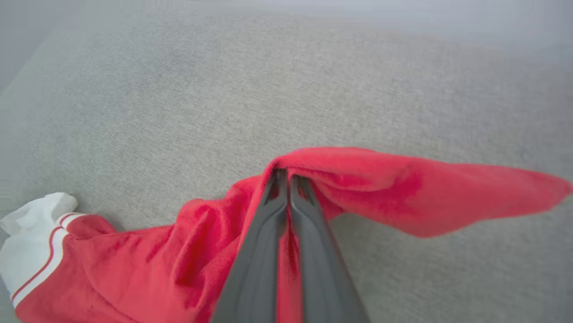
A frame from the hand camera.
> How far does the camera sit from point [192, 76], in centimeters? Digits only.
25.7
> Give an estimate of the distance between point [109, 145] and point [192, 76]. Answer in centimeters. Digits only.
12.3
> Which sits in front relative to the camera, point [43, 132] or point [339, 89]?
point [339, 89]
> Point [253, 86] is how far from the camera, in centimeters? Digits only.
23.4
